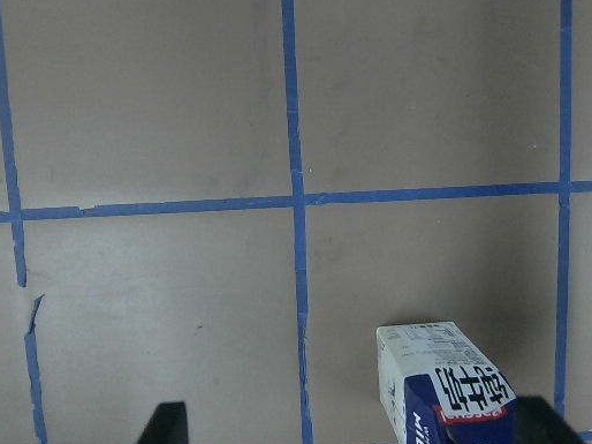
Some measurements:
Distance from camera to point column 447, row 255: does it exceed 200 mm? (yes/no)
Yes
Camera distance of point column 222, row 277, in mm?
479 mm
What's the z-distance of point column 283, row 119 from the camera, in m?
0.460 m
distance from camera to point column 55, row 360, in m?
0.489 m
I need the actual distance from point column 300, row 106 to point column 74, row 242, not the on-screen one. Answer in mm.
230 mm
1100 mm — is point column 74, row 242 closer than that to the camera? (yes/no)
Yes
